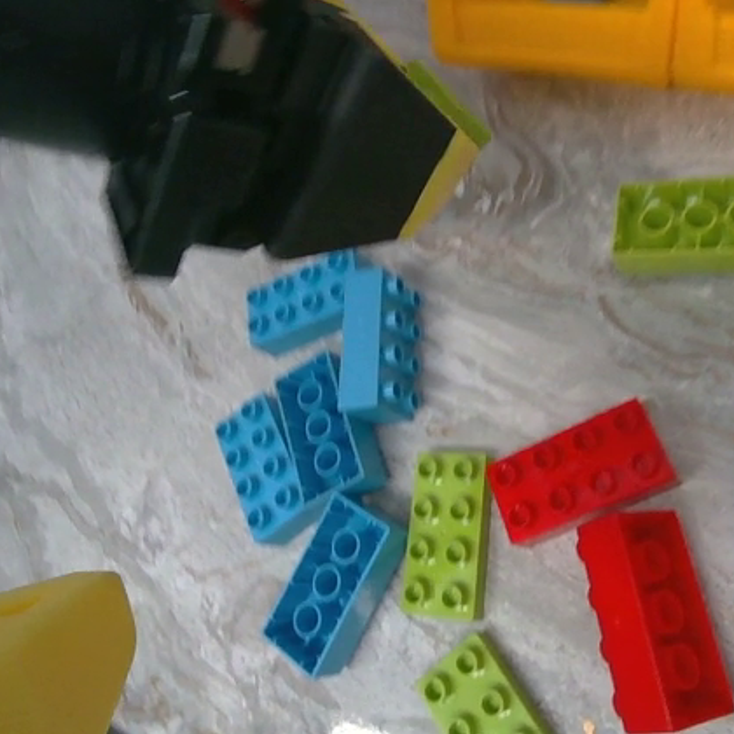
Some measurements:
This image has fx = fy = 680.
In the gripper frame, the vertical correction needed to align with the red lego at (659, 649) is 9.9 cm down.
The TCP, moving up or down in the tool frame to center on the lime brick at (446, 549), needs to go 11.4 cm down.
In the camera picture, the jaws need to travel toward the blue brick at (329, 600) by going down.
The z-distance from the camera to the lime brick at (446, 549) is 26.4 cm.
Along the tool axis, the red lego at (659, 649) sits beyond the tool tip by 7.5 cm.
